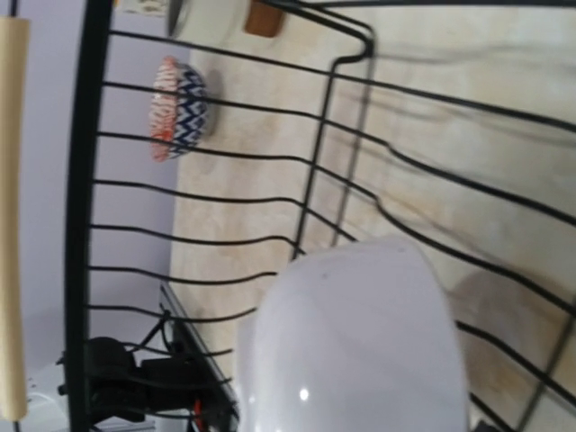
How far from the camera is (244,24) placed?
1.121ft

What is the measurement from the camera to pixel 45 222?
610 millimetres

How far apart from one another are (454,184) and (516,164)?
0.04 metres

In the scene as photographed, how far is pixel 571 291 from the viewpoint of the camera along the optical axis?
14.9 cm

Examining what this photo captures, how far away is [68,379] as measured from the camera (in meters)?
0.27

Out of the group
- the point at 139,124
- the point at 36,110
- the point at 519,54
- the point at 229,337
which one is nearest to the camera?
the point at 519,54

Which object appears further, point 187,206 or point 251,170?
point 187,206

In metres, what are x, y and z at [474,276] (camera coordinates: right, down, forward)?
(0.083, 0.026, 0.189)

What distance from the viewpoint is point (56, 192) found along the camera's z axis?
0.61m

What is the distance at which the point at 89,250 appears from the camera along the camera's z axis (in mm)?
252

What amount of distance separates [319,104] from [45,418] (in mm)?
415

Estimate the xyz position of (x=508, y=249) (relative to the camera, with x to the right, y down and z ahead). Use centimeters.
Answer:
(9.1, 1.3, 17.4)

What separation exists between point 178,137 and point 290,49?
16.2cm

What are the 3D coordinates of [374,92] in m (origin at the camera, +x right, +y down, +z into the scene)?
(0.052, -0.070, 0.253)

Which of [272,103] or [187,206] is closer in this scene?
[272,103]

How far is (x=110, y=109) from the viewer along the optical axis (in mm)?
611

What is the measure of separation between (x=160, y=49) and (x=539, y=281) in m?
0.59

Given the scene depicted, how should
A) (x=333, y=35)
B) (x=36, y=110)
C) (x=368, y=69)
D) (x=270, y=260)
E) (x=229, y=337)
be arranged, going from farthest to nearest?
(x=36, y=110) > (x=229, y=337) > (x=270, y=260) > (x=333, y=35) > (x=368, y=69)

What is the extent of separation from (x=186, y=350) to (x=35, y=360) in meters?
0.30

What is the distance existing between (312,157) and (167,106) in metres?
0.31

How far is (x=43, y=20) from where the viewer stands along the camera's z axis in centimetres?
54.1

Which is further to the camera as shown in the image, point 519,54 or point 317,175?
point 317,175

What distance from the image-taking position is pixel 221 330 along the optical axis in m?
0.46
